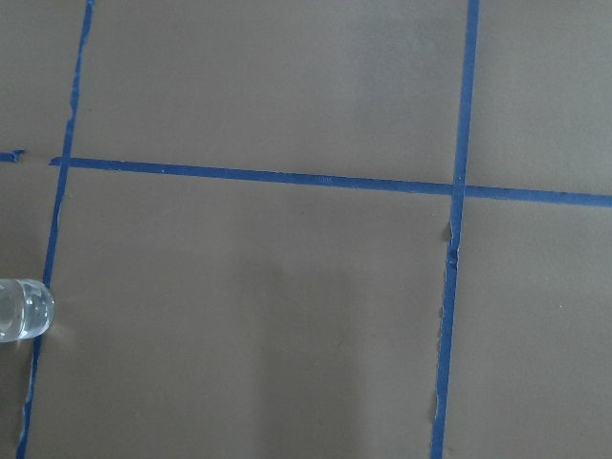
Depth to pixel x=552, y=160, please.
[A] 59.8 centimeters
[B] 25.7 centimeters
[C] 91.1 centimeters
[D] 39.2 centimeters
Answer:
D
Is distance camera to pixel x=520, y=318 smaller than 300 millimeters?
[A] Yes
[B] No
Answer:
B
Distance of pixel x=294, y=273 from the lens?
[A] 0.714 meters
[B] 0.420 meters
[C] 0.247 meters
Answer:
B
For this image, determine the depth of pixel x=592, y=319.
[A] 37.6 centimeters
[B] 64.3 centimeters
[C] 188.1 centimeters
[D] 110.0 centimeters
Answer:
A
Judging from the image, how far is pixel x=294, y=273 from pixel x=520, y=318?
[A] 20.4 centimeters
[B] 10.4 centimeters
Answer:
A
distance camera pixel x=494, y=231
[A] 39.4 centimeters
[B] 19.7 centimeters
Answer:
A
